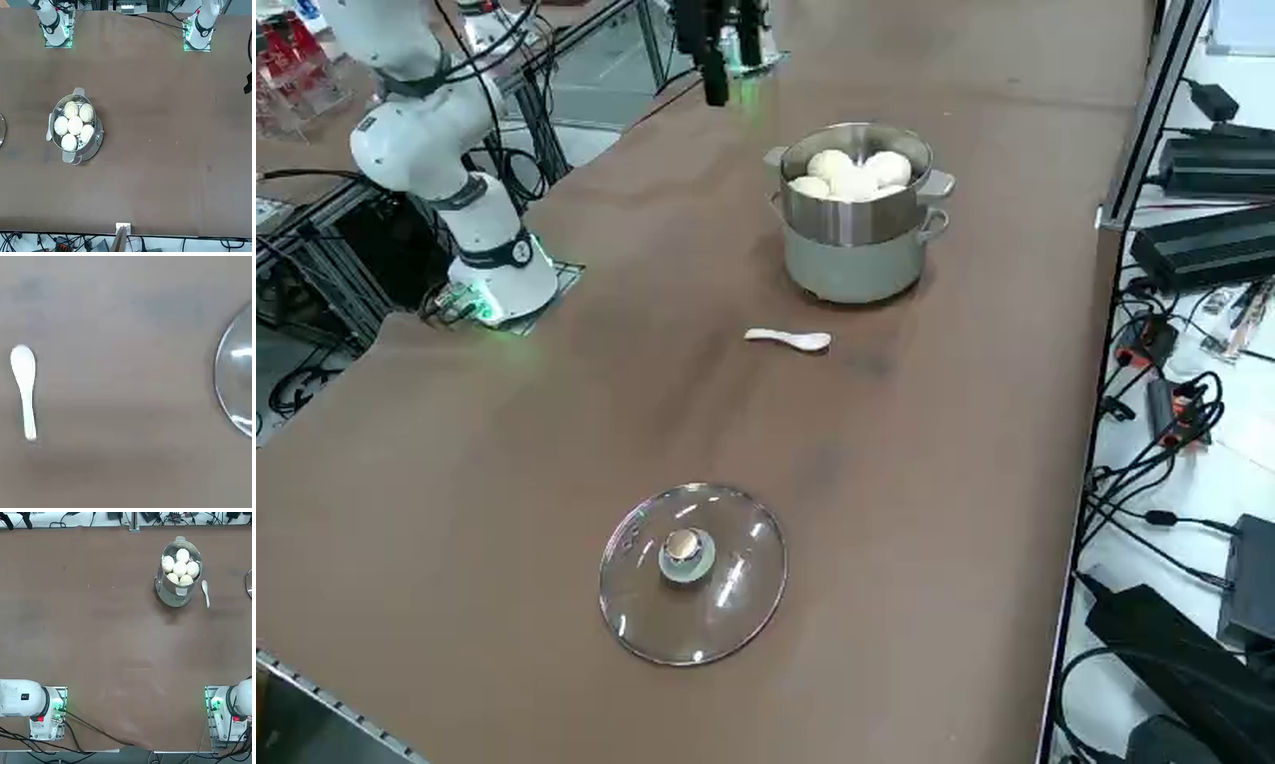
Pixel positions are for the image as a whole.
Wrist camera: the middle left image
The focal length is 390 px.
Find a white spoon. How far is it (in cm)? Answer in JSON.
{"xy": [24, 389], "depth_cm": 59.5}
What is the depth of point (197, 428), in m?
0.607
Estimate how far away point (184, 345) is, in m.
0.585
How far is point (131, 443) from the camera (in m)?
0.613
